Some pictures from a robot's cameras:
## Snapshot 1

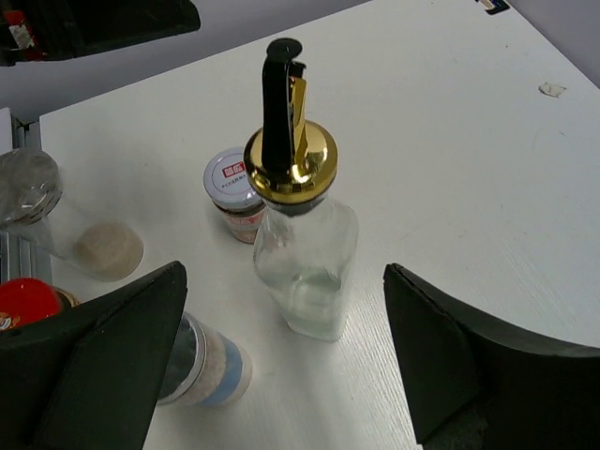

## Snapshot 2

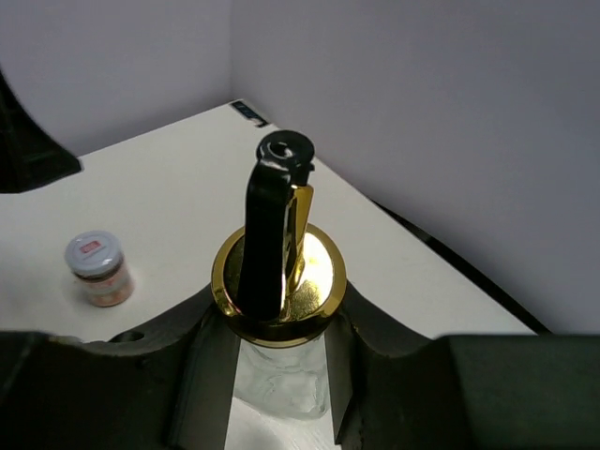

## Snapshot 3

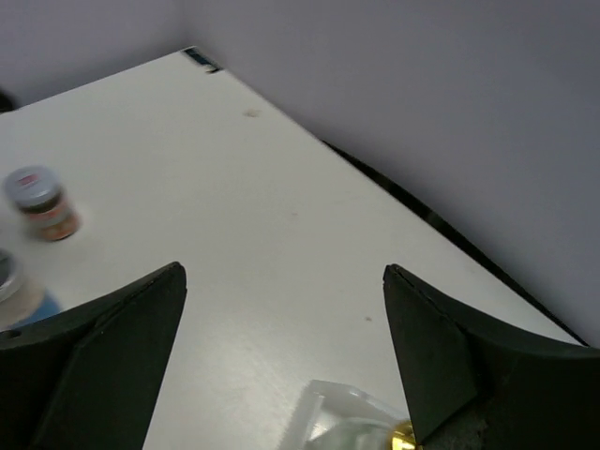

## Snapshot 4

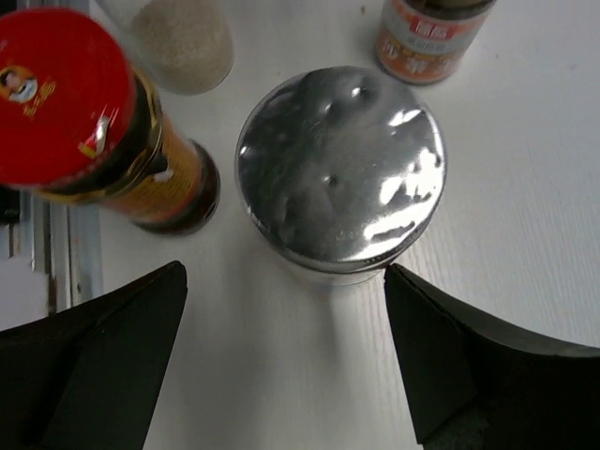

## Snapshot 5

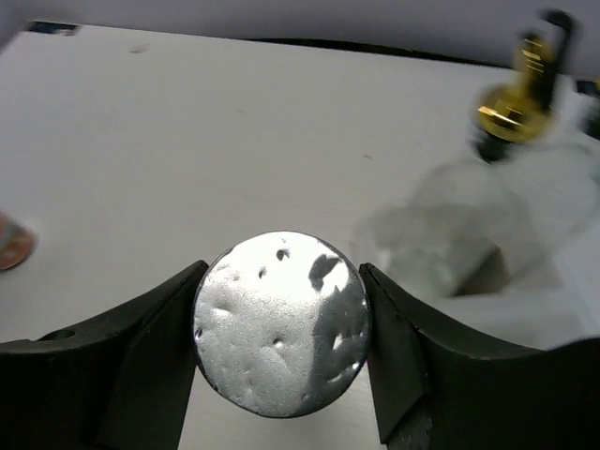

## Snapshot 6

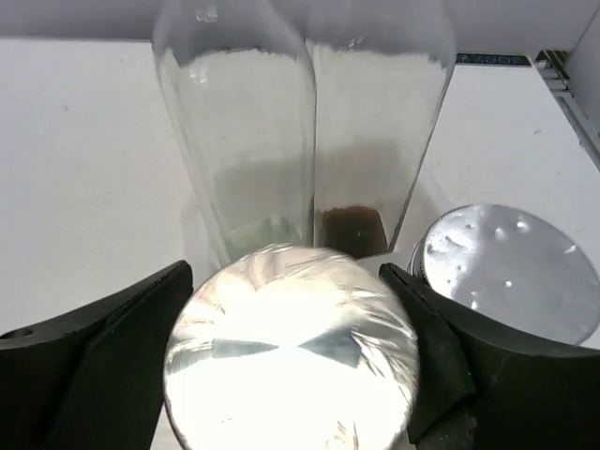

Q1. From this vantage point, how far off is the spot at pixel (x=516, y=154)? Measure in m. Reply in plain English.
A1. As far as I can tell, the spot at pixel (x=516, y=154) is 0.380 meters from the camera.

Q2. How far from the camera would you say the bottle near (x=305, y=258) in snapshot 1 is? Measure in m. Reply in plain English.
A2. The camera's distance to the bottle near (x=305, y=258) in snapshot 1 comes out to 0.189 meters.

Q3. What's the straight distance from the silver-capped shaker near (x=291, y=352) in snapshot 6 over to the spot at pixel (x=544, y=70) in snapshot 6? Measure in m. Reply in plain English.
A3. A straight line from the silver-capped shaker near (x=291, y=352) in snapshot 6 to the spot at pixel (x=544, y=70) in snapshot 6 would be 0.609 meters long.

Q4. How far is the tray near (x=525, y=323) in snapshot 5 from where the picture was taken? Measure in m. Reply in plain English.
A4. The distance between the lens and the tray near (x=525, y=323) in snapshot 5 is 0.351 meters.

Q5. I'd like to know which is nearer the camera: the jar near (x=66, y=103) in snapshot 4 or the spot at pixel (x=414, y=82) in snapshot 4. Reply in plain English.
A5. The jar near (x=66, y=103) in snapshot 4 and the spot at pixel (x=414, y=82) in snapshot 4 differ in depth, and the closer of them is the jar near (x=66, y=103) in snapshot 4.

